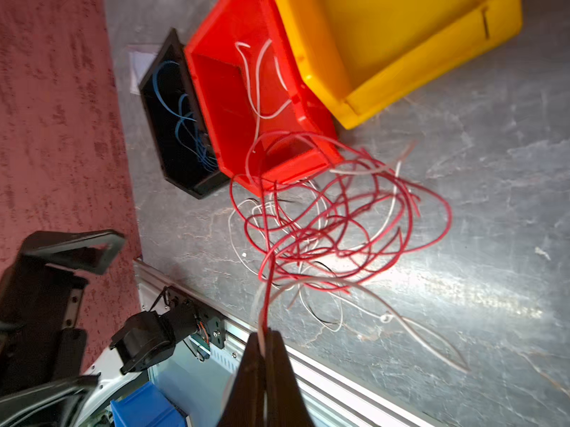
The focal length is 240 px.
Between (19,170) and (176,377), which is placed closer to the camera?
(19,170)

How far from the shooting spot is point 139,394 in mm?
714

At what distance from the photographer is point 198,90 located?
0.266 m

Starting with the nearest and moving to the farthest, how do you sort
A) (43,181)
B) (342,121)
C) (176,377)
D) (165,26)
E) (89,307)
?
(342,121)
(165,26)
(43,181)
(89,307)
(176,377)

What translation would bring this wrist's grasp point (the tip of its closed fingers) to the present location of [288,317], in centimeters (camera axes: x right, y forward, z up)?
(1.2, 27.0, -9.6)

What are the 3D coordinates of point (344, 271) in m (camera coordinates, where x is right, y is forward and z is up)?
(0.070, 0.297, -0.064)

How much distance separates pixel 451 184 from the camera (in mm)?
223

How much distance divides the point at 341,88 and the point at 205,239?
343 millimetres

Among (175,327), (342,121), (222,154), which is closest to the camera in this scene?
(342,121)

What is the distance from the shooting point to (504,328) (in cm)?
22.5

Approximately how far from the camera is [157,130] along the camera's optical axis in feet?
1.141

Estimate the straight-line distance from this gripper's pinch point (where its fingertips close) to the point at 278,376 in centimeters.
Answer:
2.6

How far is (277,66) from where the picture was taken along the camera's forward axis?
0.942ft

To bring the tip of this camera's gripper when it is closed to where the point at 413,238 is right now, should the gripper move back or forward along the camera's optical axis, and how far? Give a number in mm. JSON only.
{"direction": "forward", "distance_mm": 153}

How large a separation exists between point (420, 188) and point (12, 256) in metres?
0.771

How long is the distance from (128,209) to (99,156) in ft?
0.507

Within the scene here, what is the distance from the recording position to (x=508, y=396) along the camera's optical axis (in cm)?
23.3

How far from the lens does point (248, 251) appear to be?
15.26 inches

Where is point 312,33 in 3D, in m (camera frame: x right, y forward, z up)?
(0.022, 0.206, 0.144)

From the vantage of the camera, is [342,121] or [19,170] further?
[19,170]

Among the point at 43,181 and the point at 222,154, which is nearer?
the point at 222,154

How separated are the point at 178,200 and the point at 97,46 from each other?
46.4cm

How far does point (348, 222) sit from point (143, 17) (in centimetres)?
52.1

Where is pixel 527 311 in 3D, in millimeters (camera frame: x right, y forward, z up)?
(192, 214, -73)

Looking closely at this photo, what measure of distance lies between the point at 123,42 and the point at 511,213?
69.6 cm

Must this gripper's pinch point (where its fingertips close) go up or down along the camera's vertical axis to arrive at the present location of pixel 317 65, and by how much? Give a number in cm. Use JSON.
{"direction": "up", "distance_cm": 16.2}

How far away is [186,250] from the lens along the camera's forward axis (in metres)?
0.498
